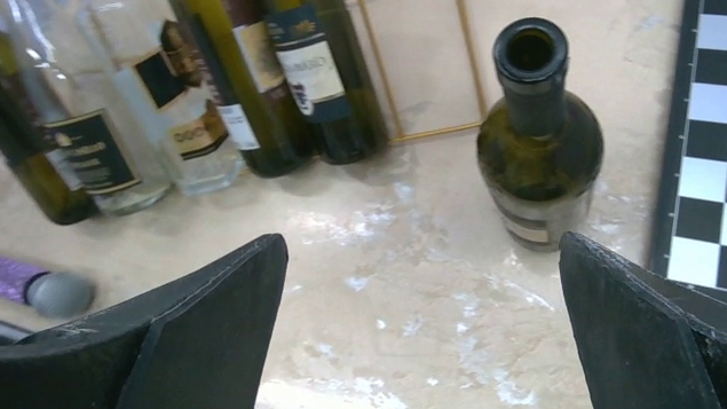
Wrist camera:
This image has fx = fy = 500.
[request] how big is the black label seen at (85, 136) lengthwise
In millimeters, please. A rough figure will do.
[reply] 79mm
[request] What's the camera depth reading for the gold rack seen at (445, 131)? In millimeters, please. A rough figure will do.
[reply] 505mm
[request] distance from camera to the black label seen at (85, 136)? In millimeters, please. A rough figure will do.
[reply] 468mm
